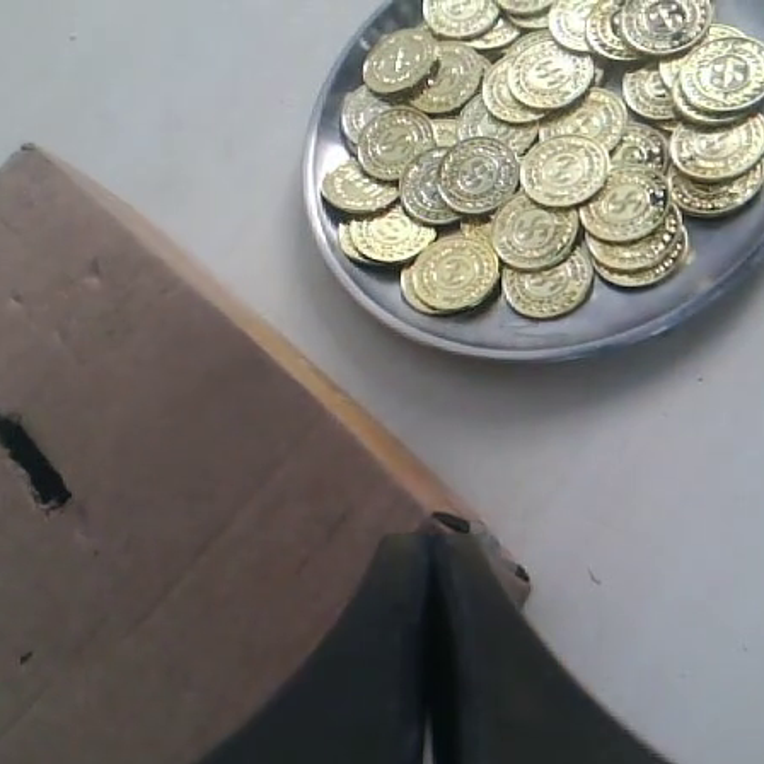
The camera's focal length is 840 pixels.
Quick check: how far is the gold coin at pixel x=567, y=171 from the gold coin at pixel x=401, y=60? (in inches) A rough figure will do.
4 inches.
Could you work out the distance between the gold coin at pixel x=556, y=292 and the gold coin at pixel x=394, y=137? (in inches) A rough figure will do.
4 inches.
